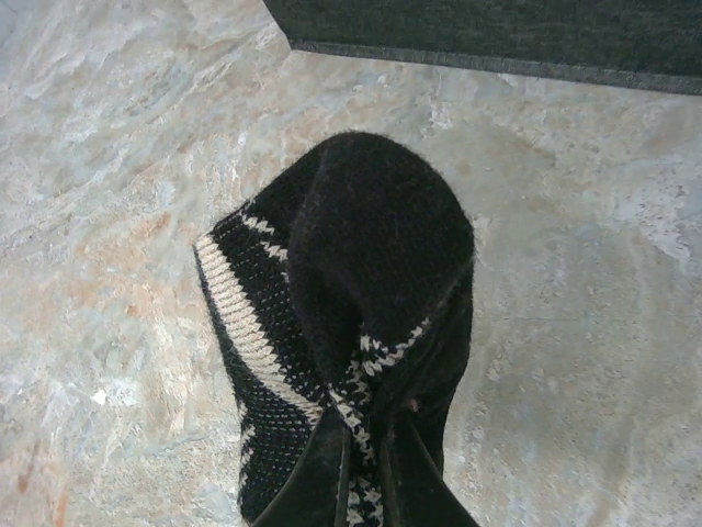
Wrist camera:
### How far is point (83, 220) to point (541, 45) (mm)?
333 mm.

### I need to know which is nearer the camera, point (109, 100) or point (602, 496).
Point (602, 496).

### How far does point (221, 292) lie from the point of view of this shot (mm)?
95 mm.

### Please compute the straight-line distance between point (347, 368) and point (602, 496). Report lengths in mm.
139 mm.

